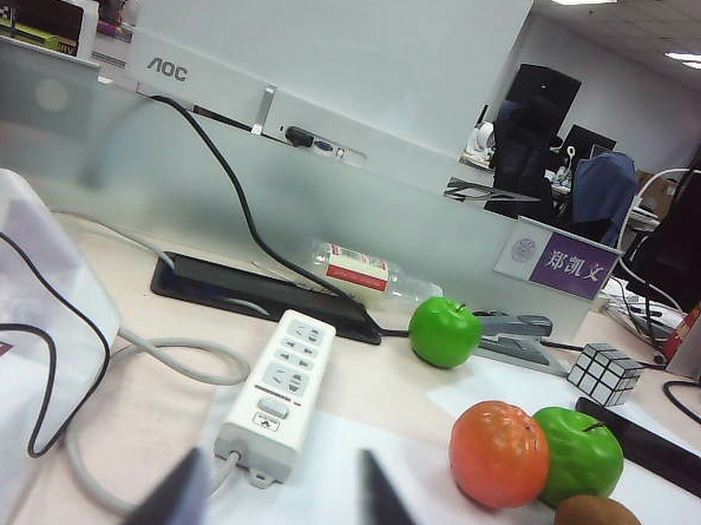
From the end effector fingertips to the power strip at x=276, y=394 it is 31.8 centimeters.
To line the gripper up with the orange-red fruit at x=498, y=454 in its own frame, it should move 12.9 centimeters right and 24.9 centimeters down.
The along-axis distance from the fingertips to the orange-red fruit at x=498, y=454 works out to 20.8 centimeters.
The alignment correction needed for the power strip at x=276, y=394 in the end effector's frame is 3.6 centimeters left and 21.5 centimeters down.
